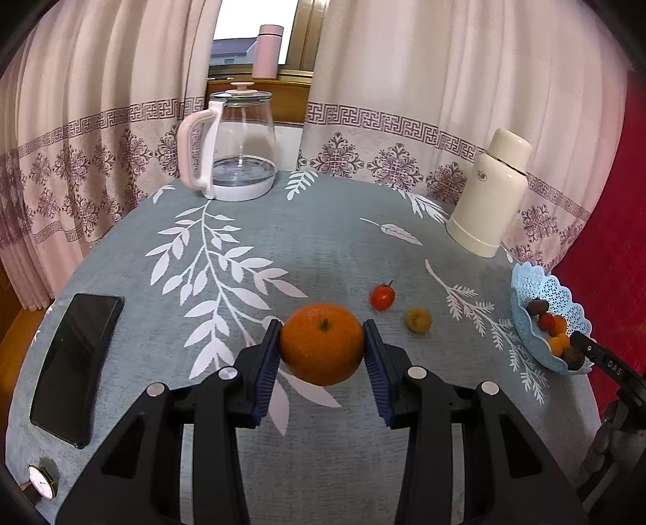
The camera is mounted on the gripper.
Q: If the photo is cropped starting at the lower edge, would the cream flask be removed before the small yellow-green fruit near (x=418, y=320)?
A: no
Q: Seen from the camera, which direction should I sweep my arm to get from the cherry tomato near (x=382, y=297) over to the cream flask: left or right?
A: right
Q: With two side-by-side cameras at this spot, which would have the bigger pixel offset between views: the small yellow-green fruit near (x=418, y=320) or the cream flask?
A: the small yellow-green fruit
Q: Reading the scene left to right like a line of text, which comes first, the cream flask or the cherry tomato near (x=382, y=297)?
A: the cherry tomato
